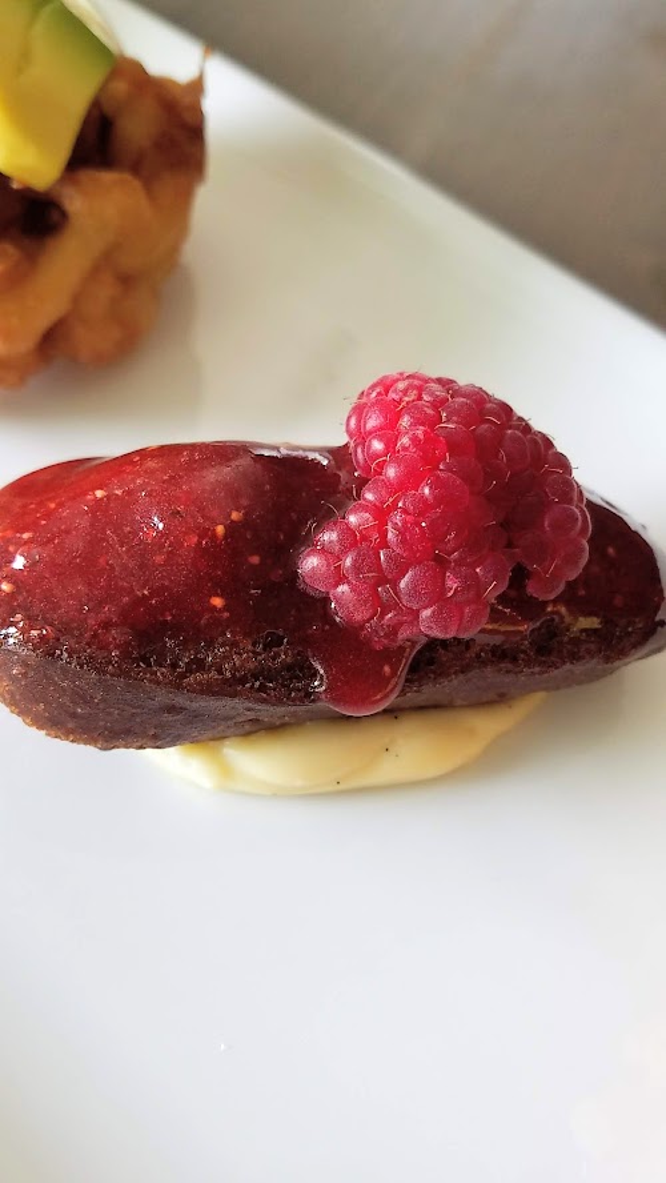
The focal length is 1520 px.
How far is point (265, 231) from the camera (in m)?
0.159
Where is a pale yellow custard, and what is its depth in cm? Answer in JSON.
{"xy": [346, 750], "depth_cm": 13.1}
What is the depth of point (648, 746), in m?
0.134
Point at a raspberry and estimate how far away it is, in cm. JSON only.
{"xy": [445, 512], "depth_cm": 10.7}
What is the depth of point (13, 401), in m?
0.149
